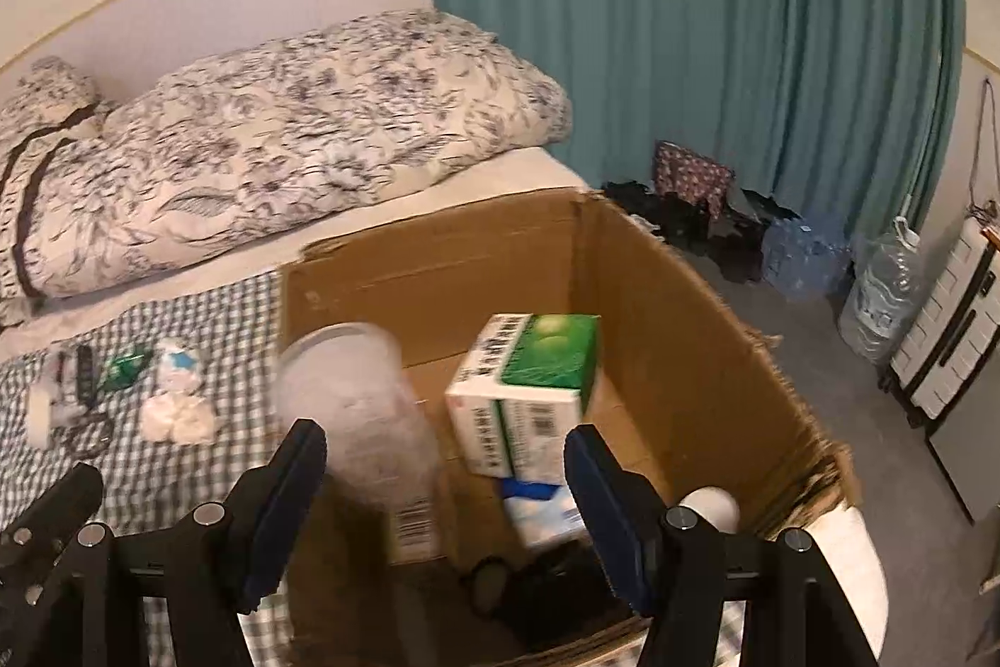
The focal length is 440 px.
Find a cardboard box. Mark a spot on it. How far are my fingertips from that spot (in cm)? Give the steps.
Where the fingertips would meet: at (450, 435), depth ≈ 12.9 cm
Cardboard box: at (519, 393), depth ≈ 23.9 cm
Ahead = object depth - fingertip depth = 23.9 - 12.9 = 11.0 cm
Right of the fingertips ≈ 3.9 cm
Down from the fingertips ≈ 0.8 cm
Total distance = √(ahead² + right² + down²) = √(11.0² + 3.9² + 0.8²) = 11.7 cm
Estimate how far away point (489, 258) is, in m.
0.331
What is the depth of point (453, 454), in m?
0.318
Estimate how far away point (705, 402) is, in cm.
22.1
